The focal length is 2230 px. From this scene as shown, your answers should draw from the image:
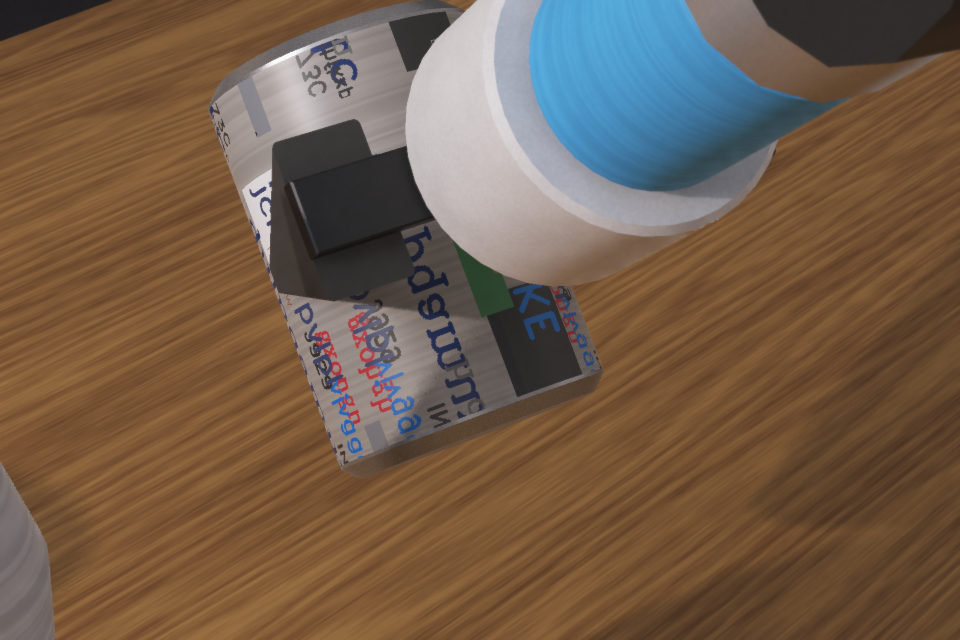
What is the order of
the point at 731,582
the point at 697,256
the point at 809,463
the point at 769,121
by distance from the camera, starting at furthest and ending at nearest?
the point at 697,256 → the point at 809,463 → the point at 731,582 → the point at 769,121

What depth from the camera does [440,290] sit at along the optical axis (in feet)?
1.819

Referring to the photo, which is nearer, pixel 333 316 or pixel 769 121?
pixel 769 121

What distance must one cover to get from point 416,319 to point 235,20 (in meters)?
0.525

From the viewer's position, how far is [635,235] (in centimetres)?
44.6

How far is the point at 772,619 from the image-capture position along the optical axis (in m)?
0.680

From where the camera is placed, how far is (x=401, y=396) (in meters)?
0.556

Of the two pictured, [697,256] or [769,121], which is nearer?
[769,121]

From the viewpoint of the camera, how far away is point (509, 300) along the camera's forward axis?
1.836 feet

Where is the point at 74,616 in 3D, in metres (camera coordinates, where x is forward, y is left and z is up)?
(0.669, 0.122, -0.089)

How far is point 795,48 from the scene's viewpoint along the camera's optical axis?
0.363 meters

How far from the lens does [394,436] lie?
558 millimetres

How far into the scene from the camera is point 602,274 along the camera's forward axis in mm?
486

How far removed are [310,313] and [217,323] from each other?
253 millimetres

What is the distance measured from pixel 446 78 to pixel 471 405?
0.376 feet

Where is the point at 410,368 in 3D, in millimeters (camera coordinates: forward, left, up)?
(554, 17, -12)

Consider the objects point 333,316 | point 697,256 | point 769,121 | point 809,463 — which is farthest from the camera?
point 697,256

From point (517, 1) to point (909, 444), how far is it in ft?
1.194

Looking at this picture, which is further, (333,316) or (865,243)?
(865,243)

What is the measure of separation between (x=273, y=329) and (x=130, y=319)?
0.053 m

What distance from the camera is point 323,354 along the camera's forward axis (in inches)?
22.38

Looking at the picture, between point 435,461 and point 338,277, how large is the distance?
0.881ft

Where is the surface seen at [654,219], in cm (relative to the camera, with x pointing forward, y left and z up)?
(44.6, -3.5, 2.0)
